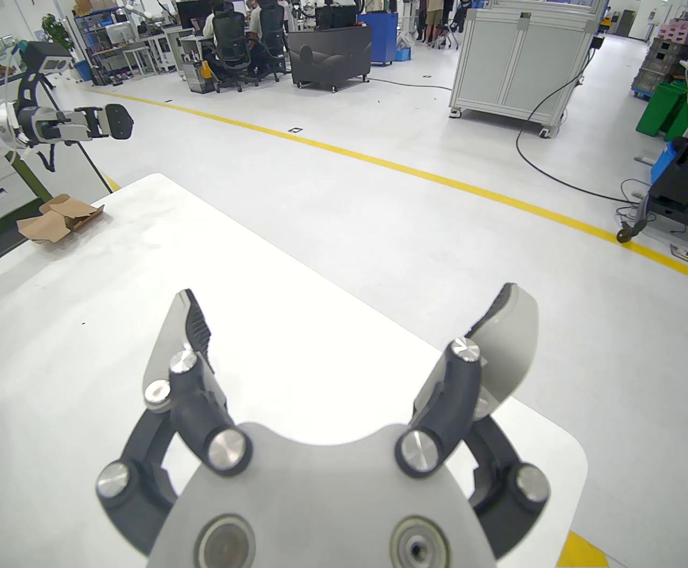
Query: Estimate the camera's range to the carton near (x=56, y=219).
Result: 490 mm
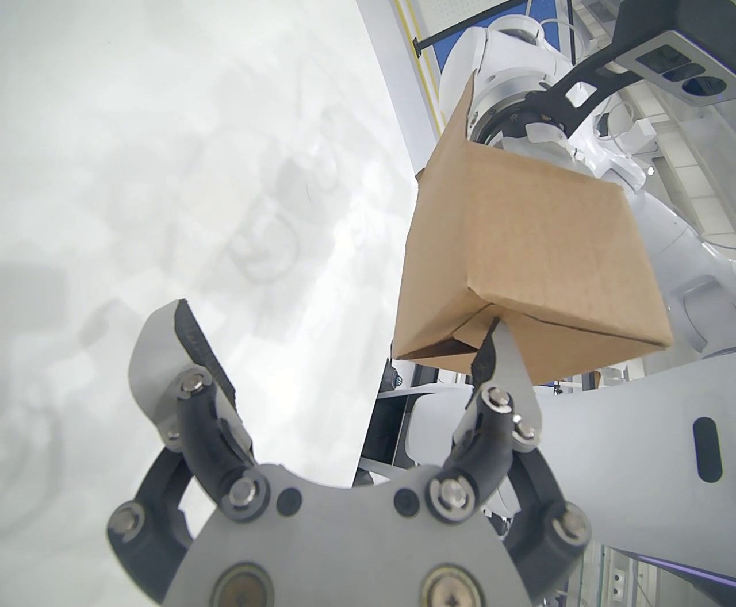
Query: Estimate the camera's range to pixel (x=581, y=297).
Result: 90 mm
